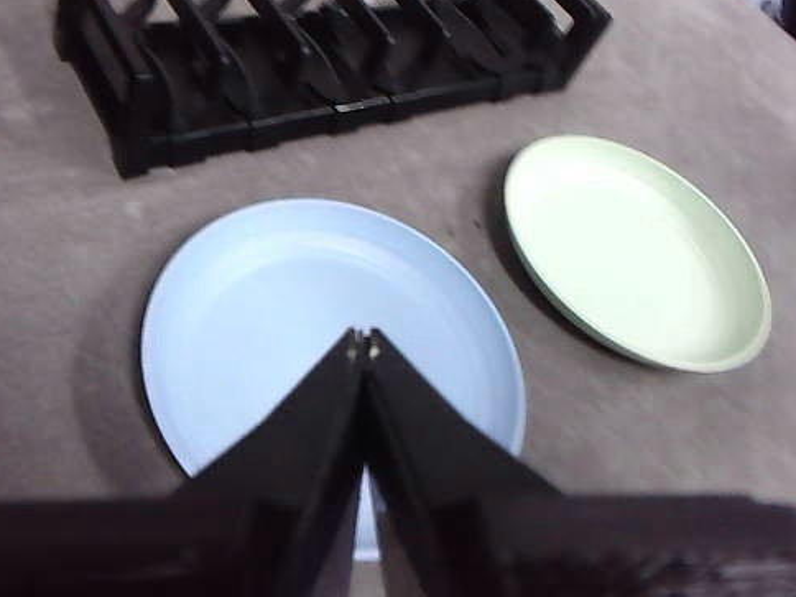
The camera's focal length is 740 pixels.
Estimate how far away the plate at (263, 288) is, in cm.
40.1
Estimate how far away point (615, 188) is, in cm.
58.2
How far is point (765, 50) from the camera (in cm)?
85.6
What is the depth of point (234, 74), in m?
0.482
